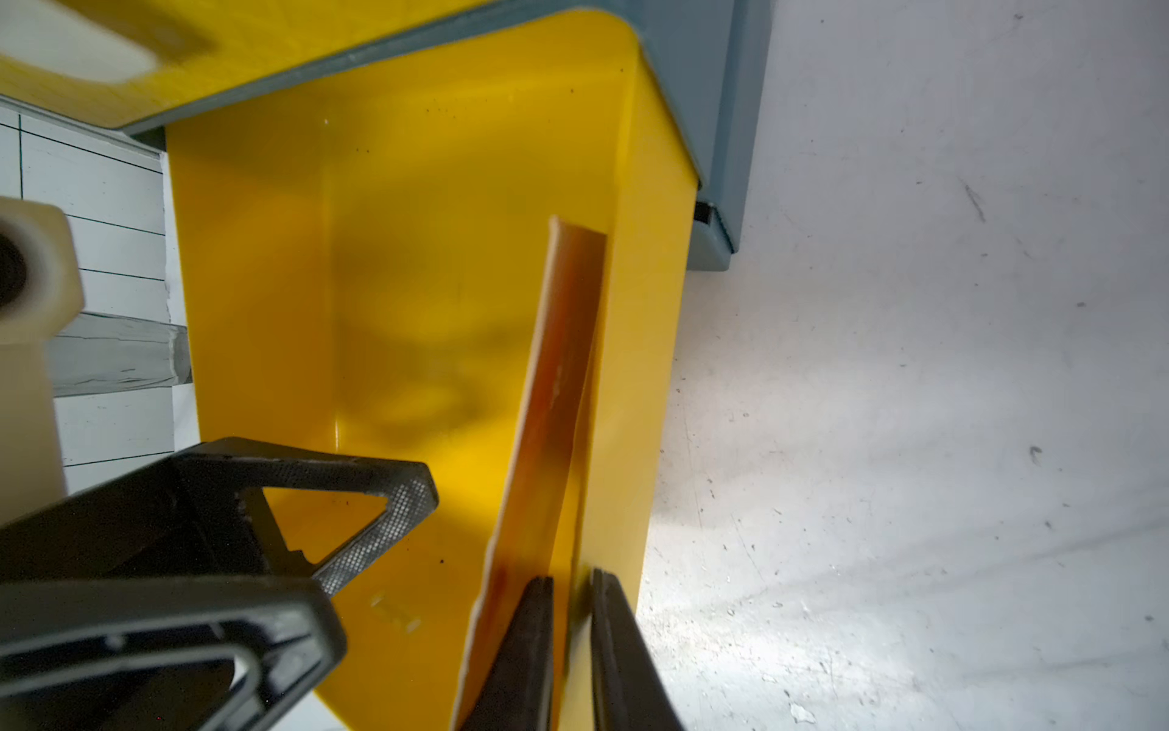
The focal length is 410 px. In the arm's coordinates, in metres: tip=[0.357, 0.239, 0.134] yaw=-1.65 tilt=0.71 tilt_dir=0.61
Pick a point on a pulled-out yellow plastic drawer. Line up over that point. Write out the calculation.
Pulled-out yellow plastic drawer: pixel (371, 191)
Going straight down, the gripper lands at: (572, 599)
Offset right in the image ≈ -0.117 m
Offset up in the image ≈ 0.127 m
Image right, in the arm's axes = (cos(yaw), sin(yaw)) = (cos(-1.65), sin(-1.65)) = (-0.079, -0.997)
Image up, in the arm's axes = (-sin(yaw), cos(yaw)) = (0.997, -0.079)
Move = offset right × image right + offset up × image up = -0.117 × (-0.079, -0.997) + 0.127 × (0.997, -0.079) = (0.136, 0.107) m
Goal = tip + move = (0.357, 0.239) + (0.136, 0.107) = (0.493, 0.346) m
Length of the move = √(0.136² + 0.107²) = 0.173 m
Lined up before the move (within 0.02 m)? 0.173 ≥ 0.02, so no
